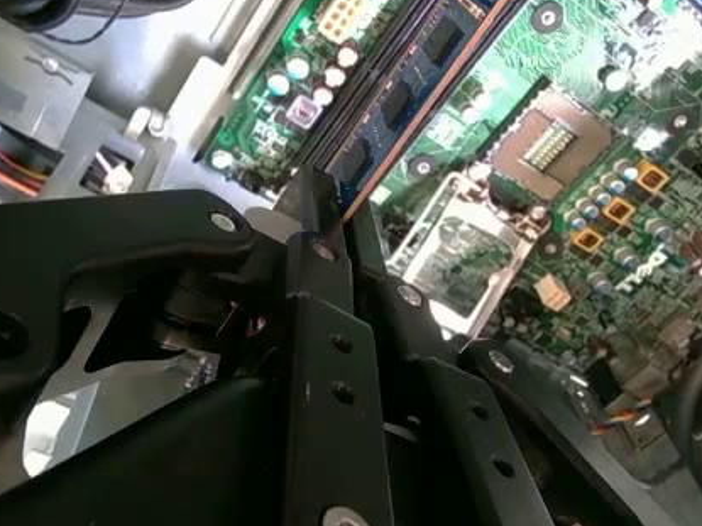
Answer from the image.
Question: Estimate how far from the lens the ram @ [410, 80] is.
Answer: 14.5 cm

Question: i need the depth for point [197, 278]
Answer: 10.6 cm

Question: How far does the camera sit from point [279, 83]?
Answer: 25.3 cm

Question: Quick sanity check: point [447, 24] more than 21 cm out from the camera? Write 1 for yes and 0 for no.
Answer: 0

